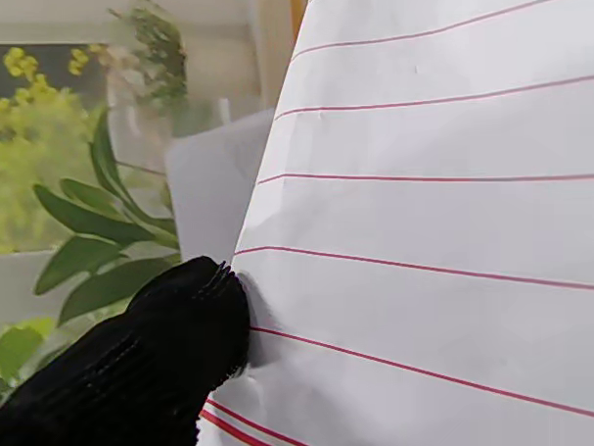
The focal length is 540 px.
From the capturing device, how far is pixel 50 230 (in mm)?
417

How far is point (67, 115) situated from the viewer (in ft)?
1.44

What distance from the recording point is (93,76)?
1.489 ft

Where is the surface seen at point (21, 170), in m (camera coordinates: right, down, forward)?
(-0.221, -0.042, 0.419)

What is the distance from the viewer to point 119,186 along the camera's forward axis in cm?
44.3

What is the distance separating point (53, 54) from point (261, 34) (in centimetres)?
18.7

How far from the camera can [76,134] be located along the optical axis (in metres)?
0.44

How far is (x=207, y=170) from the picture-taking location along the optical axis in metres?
0.47

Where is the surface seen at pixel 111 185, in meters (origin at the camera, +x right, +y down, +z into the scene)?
(-0.155, -0.030, 0.441)

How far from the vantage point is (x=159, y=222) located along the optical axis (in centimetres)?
45.0

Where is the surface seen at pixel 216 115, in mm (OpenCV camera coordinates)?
(-73, -96, 486)

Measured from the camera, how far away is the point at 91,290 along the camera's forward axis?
1.383 ft

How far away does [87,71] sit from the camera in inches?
17.83
